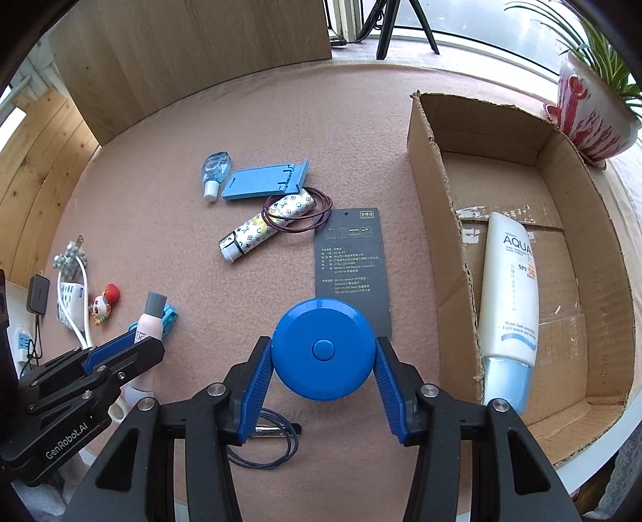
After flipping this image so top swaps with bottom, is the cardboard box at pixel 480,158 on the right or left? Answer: right
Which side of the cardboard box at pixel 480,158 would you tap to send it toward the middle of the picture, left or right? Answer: right
